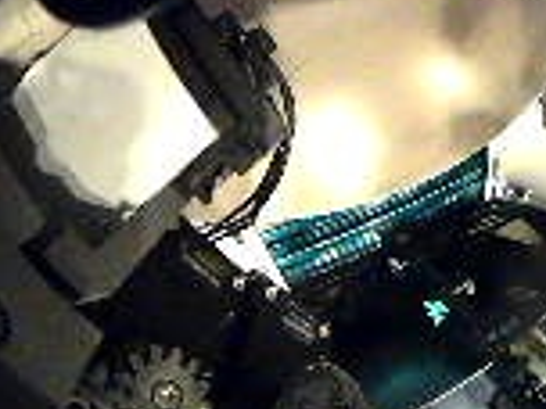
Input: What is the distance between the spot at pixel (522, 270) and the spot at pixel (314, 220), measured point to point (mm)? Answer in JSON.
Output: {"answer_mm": 299}
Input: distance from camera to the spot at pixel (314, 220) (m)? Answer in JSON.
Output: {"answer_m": 0.310}
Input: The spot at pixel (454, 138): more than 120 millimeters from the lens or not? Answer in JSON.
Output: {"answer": true}
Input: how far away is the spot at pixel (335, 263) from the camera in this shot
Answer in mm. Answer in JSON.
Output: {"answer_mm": 356}
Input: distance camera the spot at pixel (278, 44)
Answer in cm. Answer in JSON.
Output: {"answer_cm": 14.3}
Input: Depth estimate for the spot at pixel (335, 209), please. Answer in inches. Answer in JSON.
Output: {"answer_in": 8.7}
